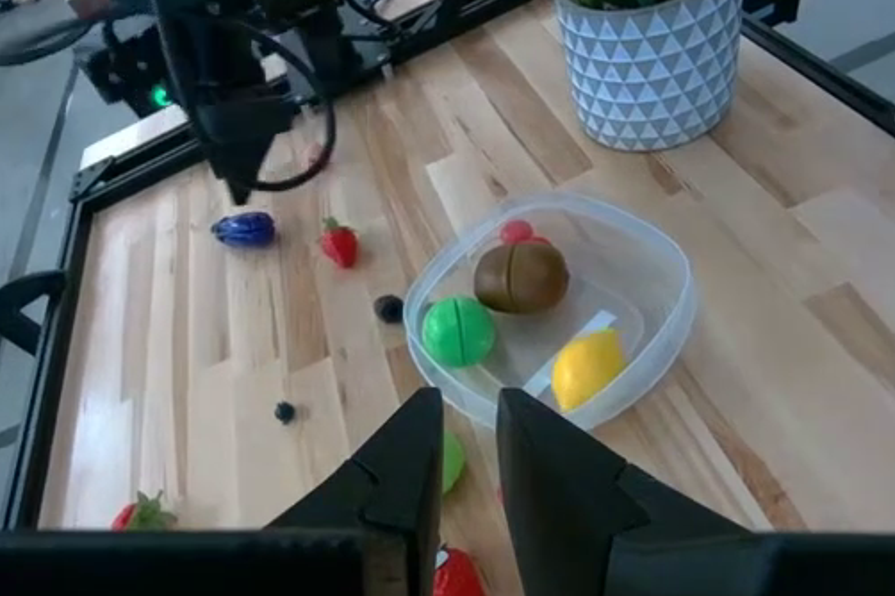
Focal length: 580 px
The true width of the green ball at <460, 322> is 5 centimetres.
Of the white pot and the strawberry at <460, 595>, the one with the larger depth is the white pot.
The range from the camera to the green ball at <460, 322> is 38 centimetres.
